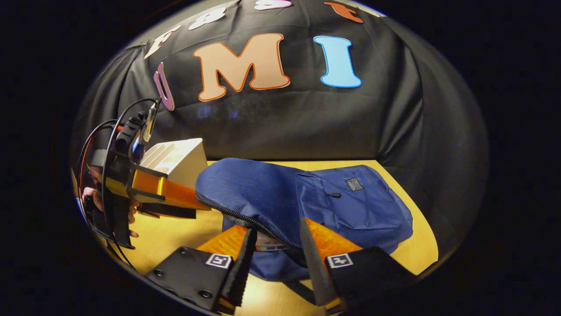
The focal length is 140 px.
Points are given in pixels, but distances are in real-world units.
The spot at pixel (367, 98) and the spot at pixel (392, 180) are 351 millimetres apart.
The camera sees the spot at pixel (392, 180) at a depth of 364 millimetres.
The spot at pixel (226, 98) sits 455 millimetres from the camera.
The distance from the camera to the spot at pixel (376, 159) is 517 millimetres.
